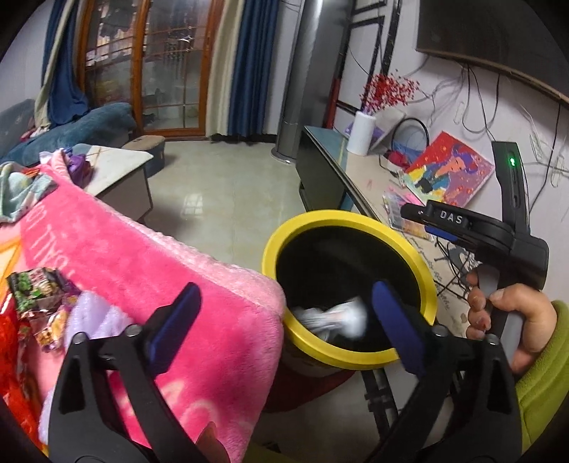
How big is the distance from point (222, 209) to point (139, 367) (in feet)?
3.88

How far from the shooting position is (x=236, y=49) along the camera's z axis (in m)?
1.32

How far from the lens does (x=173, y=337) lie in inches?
2.97

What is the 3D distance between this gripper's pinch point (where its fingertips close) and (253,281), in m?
0.08

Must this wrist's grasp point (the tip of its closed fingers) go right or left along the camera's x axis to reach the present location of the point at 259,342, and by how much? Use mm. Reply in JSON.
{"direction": "left", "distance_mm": 19}

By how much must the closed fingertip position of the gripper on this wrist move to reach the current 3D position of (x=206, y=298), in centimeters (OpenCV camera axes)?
(-6.8, 2.7, 4.5)

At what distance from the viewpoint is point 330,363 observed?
19.6 centimetres

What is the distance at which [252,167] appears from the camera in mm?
1628

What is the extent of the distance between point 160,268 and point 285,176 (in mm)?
1451

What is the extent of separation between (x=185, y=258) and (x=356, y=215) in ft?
0.99

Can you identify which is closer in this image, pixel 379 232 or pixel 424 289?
pixel 424 289

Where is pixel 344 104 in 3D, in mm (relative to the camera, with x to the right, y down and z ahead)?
(481, -979, 1506)

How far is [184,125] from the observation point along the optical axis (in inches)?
79.02

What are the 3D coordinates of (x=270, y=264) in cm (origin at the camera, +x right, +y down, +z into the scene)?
(-1.8, 4.8, 28.3)

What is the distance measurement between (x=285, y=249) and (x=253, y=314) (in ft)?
0.55

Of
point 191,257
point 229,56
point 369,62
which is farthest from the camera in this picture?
point 229,56

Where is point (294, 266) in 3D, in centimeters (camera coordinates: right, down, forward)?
(1.8, 6.9, 38.0)

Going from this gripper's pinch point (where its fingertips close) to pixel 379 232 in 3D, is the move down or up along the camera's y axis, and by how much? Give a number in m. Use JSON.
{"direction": "up", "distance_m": 0.025}

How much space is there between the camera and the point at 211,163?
1596 millimetres

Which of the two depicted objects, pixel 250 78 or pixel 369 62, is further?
pixel 250 78

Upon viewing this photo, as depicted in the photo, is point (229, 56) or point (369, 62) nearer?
point (369, 62)

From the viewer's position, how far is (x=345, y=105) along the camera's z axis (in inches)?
59.25

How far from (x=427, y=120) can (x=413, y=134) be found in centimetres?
10.7

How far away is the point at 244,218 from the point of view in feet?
3.79

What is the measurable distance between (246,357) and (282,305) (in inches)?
2.56

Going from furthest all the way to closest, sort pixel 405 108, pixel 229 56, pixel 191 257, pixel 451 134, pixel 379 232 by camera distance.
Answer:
pixel 229 56 > pixel 405 108 > pixel 451 134 > pixel 379 232 > pixel 191 257

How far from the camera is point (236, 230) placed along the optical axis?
3.526 ft
